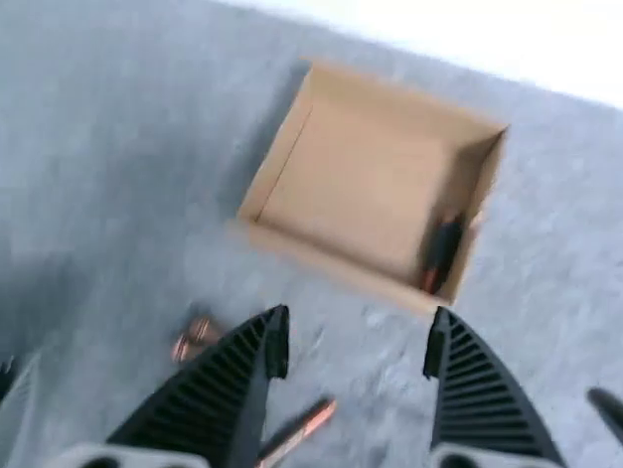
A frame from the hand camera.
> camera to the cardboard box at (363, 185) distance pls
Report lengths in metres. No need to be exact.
Somewhere near 0.36 m.
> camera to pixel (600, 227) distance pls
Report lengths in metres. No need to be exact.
Somewhere near 0.34 m.
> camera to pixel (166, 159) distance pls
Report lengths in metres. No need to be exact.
Somewhere near 0.37 m.
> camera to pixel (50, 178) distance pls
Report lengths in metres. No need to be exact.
Somewhere near 0.37 m.
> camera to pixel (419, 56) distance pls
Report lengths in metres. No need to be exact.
Somewhere near 0.40 m.
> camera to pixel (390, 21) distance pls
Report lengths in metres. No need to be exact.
Somewhere near 0.38 m.
